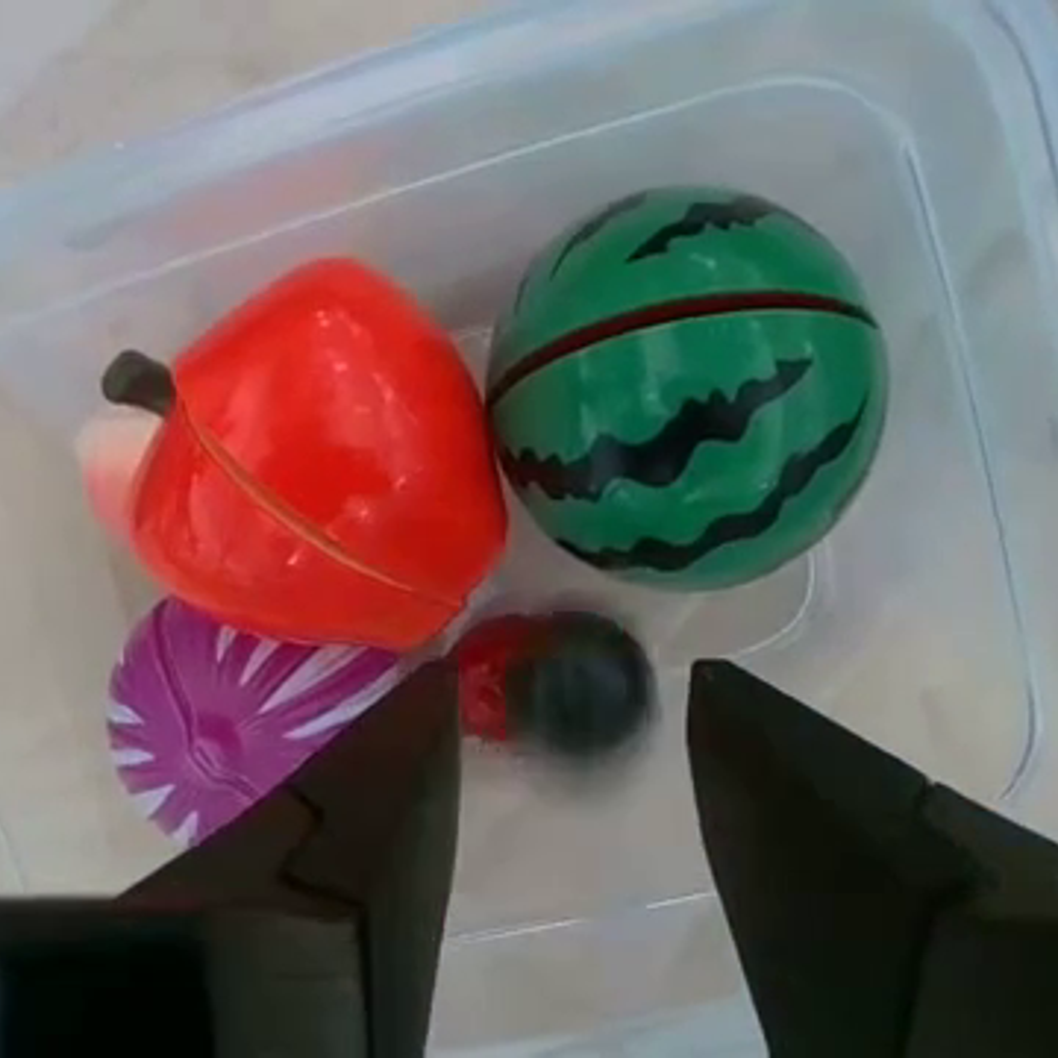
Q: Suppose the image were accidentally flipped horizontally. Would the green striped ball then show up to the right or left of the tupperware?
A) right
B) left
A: A) right
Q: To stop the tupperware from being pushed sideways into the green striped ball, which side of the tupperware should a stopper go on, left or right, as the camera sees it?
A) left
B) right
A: A) left
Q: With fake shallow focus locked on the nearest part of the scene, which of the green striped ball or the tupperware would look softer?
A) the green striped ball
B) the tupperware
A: B) the tupperware
